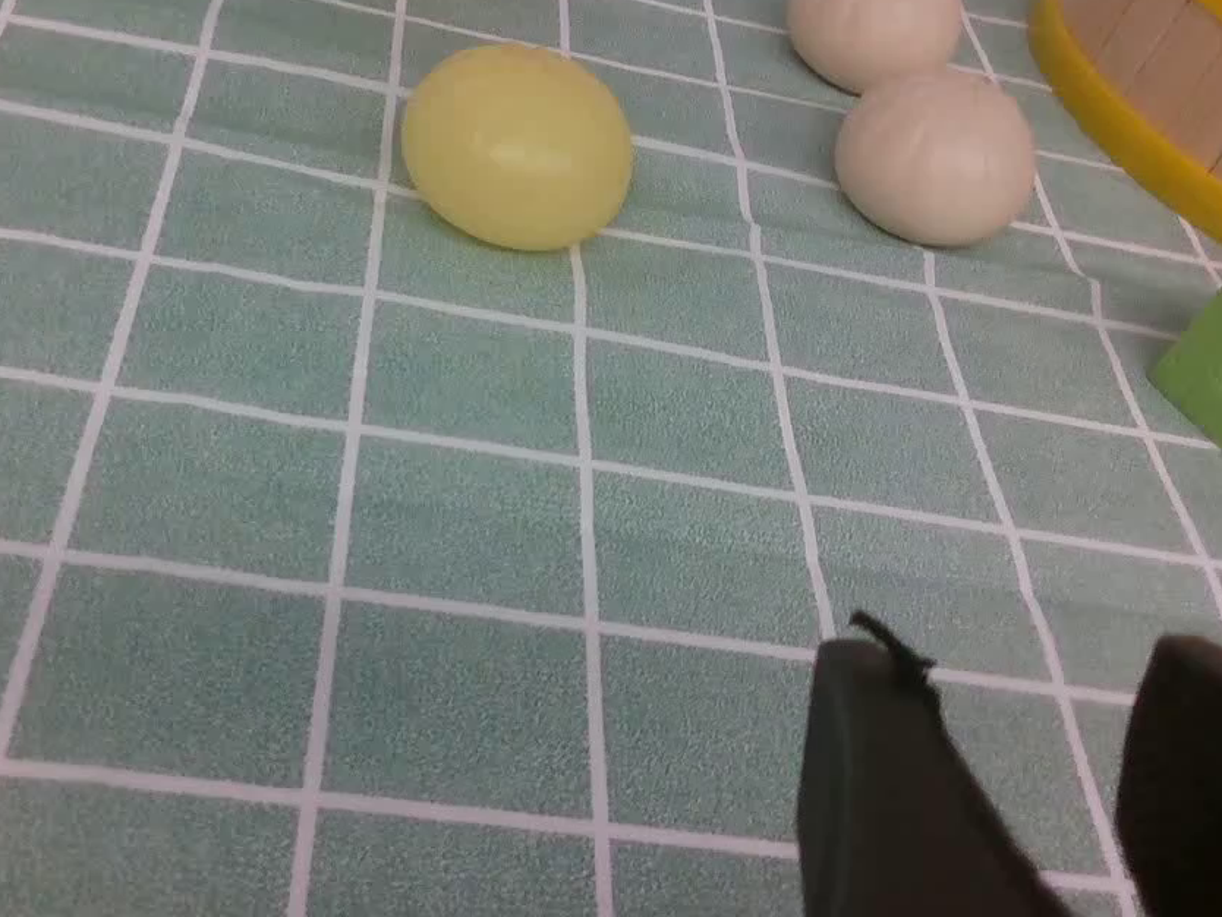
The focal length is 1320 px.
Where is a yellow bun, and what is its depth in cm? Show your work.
Position in the image: (517, 131)
Edges: (402, 147), (630, 147)
Span in pixels = 630 - 402 = 228 px
True span: about 5.2 cm
Depth = focal length * true span / span in pixels = 1320 * 5.2 / 228 = 30.1 cm
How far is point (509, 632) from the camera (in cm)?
23.9
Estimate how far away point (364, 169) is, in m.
0.319
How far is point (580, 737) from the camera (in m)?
0.228
